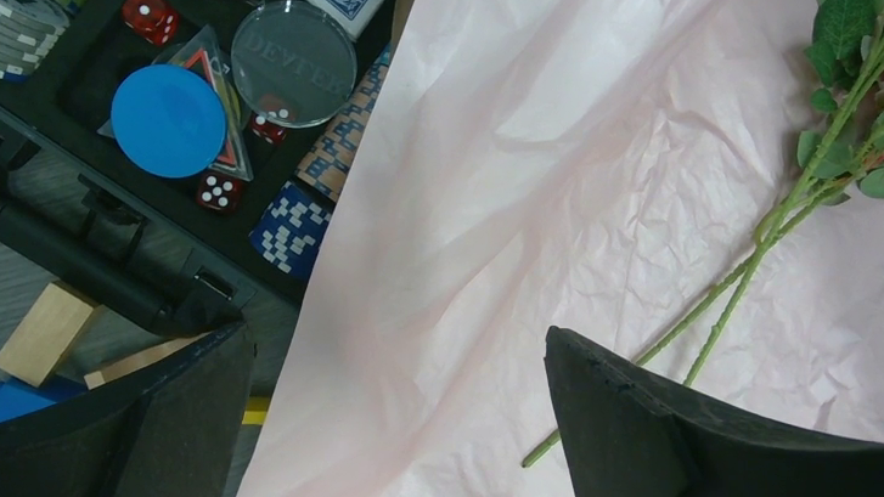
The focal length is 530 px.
If the arm jogs its gripper a bit to the right in the camera image, does that move it away from or toward the wooden block at pixel x=54, y=323?
Answer: away from
Want the wooden block at pixel x=54, y=323 closer to the image centre? Push it from which side, right or left?
Answer: left
